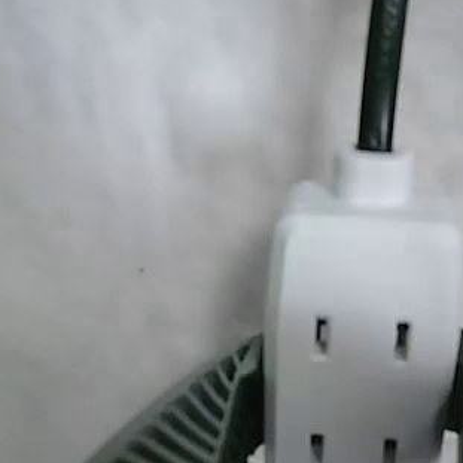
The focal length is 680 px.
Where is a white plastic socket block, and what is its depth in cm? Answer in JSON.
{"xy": [361, 323], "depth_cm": 9.9}
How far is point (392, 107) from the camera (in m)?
0.097
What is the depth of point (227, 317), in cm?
12.3
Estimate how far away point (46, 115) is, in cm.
11.7
